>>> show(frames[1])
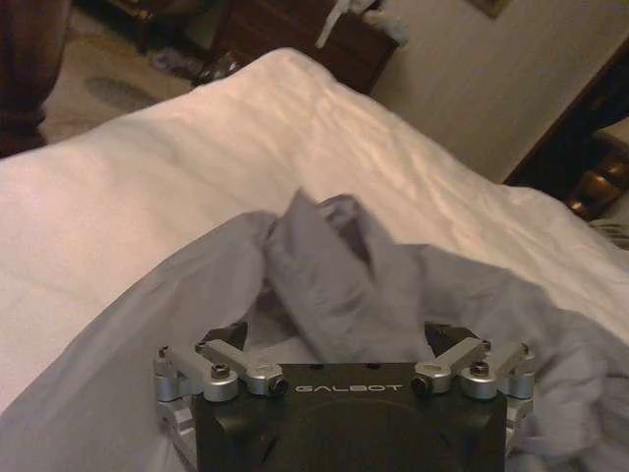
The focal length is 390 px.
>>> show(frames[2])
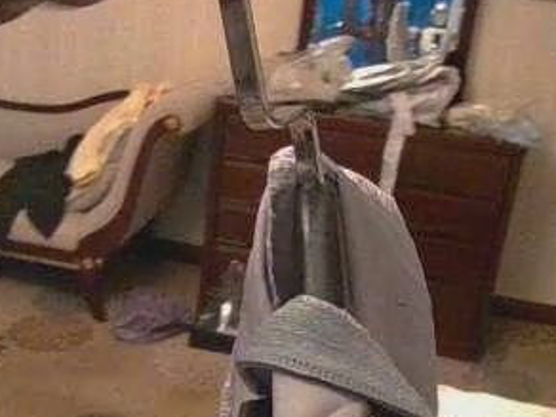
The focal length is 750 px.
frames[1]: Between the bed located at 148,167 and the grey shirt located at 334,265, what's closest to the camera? Of the bed located at 148,167 and the grey shirt located at 334,265, the camera is closer to the grey shirt.
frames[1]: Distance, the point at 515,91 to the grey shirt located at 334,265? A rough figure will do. Taking depth into account, the point at 515,91 and the grey shirt located at 334,265 are 3.70 m apart.
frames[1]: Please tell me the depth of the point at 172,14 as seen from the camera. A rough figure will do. From where the picture was taken, the point at 172,14 is about 2.59 m away.
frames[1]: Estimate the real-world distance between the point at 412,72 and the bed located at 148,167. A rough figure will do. The real-world distance between the point at 412,72 and the bed located at 148,167 is approximately 3.36 m.
